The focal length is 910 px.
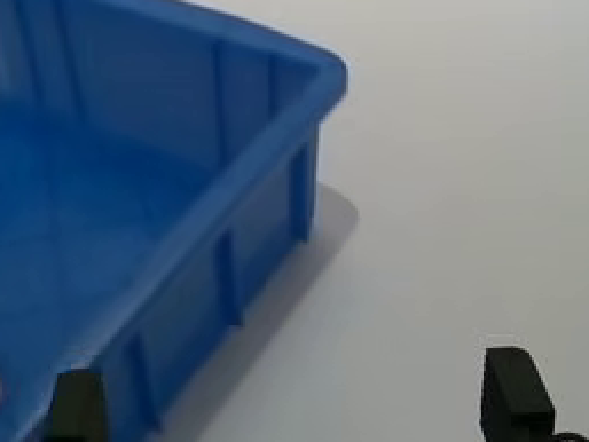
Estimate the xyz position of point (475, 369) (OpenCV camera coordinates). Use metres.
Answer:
(0.059, 0.048, 0.302)

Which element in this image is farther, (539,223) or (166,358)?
(539,223)

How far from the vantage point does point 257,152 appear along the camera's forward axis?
0.271m

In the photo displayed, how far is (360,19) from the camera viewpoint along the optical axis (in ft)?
1.470

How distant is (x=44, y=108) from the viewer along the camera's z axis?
391mm

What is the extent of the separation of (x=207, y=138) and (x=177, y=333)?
108 mm

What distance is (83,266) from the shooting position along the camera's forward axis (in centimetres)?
33.1

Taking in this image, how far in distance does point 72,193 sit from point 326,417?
140 millimetres

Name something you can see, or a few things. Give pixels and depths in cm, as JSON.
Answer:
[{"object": "box", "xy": [138, 14], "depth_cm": 33.0}]

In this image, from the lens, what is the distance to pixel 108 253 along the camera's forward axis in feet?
1.099

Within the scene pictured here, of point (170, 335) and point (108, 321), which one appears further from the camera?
point (170, 335)

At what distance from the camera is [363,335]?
311 mm

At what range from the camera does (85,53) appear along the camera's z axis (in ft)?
1.175

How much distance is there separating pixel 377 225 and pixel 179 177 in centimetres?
8.1

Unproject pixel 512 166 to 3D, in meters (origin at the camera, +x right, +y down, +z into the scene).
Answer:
(0.089, -0.023, 0.372)

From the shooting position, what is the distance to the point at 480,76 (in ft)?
1.364

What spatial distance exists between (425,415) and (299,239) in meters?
0.083

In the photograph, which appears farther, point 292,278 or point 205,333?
point 292,278
